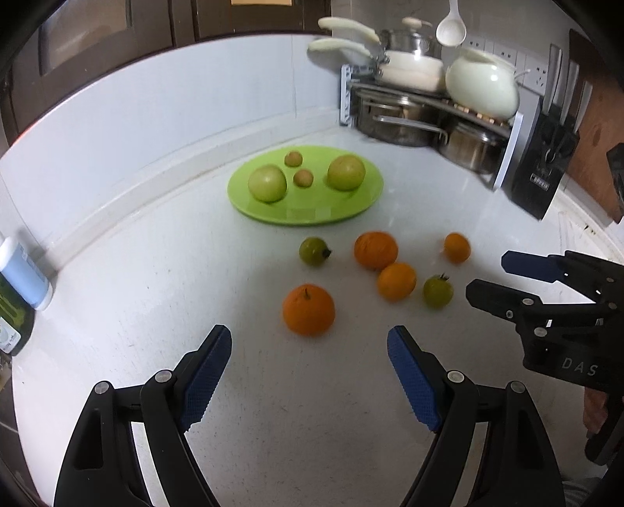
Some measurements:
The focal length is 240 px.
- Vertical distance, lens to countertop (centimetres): 18.4
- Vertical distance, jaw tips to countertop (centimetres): 6.3
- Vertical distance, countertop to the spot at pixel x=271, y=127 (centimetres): 4.2
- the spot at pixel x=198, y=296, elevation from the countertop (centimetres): 0.0
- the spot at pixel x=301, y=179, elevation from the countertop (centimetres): 2.1
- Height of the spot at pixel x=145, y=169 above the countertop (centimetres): 5.8
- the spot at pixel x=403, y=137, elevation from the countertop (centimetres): 2.4
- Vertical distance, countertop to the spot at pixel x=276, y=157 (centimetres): 1.7
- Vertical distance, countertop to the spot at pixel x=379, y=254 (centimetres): 2.8
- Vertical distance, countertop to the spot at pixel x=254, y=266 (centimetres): 0.0
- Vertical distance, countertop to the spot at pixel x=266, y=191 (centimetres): 3.0
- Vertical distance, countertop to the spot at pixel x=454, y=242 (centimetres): 2.4
